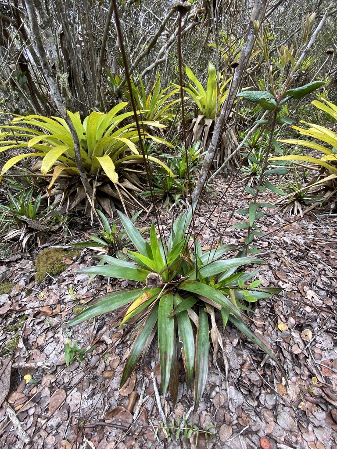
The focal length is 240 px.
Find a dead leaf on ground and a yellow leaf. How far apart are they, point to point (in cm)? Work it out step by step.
Dead leaf on ground: at (128, 386), depth: about 70.0 cm
Yellow leaf: at (136, 305), depth: about 70.5 cm
Gap across the image: about 23.1 cm
Depth gap = 70.5 - 70.0 = 0.5 cm
Distance = sqrt(gap across the image^2 + depth gap^2) = sqrt(23.1^2 + 0.5^2) = 23.1 cm
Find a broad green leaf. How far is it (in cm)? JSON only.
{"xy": [166, 338], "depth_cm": 66.6}
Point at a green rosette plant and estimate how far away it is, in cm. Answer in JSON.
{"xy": [177, 301], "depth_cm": 75.3}
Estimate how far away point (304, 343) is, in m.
0.764
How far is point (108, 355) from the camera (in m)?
0.764
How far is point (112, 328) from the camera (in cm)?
82.0
